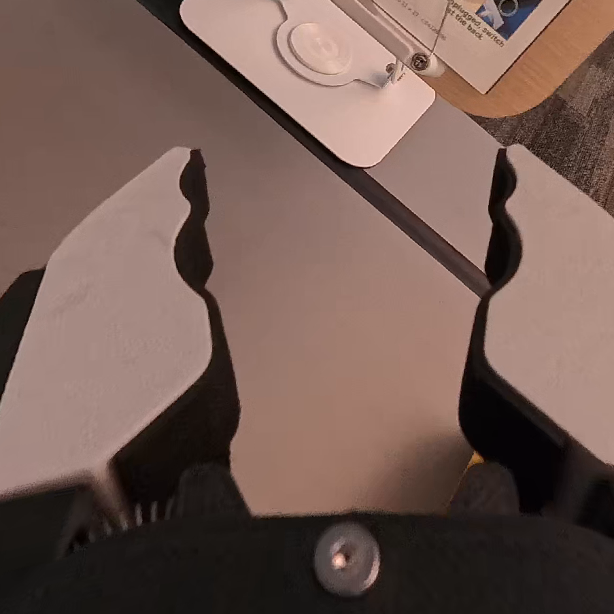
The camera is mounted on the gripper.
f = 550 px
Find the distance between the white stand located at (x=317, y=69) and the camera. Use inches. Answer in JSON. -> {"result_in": 18.3}
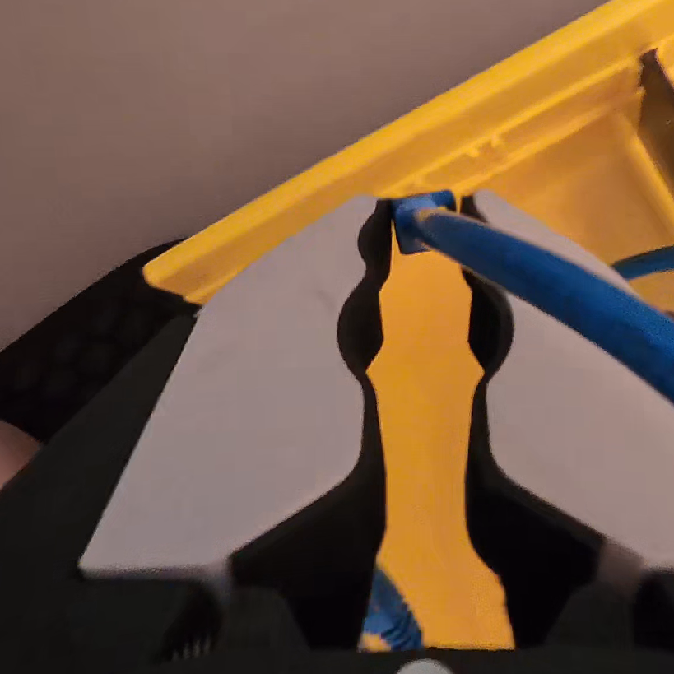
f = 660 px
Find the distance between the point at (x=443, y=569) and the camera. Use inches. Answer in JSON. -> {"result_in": 10.1}
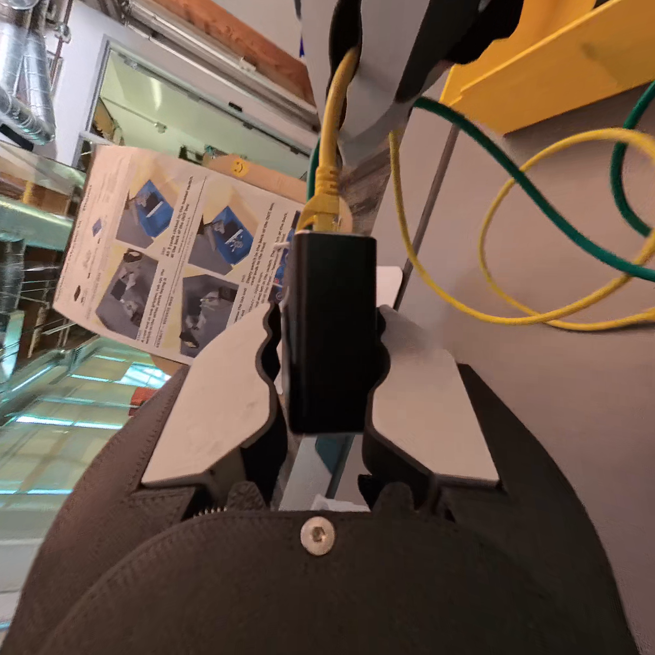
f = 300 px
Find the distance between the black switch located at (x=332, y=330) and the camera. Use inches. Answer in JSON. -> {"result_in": 3.7}
